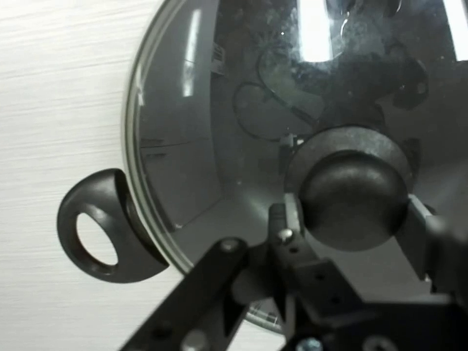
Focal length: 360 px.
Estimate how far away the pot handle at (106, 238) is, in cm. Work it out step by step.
Actual size ≈ 8.2 cm
Edges: (79, 182), (128, 282)
Apparent size = sqrt((128 - 79)^2 + (282 - 182)^2) = 111 px
Distance = focal length * actual size / apparent size = 360 * 8.2 / 111 = 26.6 cm
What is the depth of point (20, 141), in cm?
34.4
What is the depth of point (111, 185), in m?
0.237
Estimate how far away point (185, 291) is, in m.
0.097
